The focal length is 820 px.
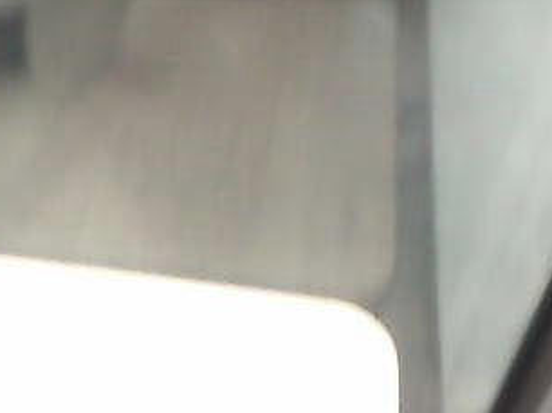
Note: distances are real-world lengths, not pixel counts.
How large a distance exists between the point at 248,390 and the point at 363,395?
0.262 feet

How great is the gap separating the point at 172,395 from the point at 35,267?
6.15 inches

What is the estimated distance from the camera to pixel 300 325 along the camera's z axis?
0.621 metres

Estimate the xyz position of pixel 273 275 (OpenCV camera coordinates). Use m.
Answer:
(-0.002, 0.051, 0.623)

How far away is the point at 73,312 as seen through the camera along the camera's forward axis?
0.614 m

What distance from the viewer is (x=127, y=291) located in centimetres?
63.0

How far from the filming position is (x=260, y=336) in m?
0.612

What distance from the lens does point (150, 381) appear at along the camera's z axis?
57.9 cm

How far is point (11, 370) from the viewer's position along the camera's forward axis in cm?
57.8

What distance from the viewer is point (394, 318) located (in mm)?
650

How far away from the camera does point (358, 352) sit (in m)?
0.608

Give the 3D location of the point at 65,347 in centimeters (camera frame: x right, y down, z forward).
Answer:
(-15.0, 10.0, 59.4)

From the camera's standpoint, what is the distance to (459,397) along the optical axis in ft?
2.379

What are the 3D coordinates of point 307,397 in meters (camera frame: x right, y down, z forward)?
(0.021, 0.131, 0.580)
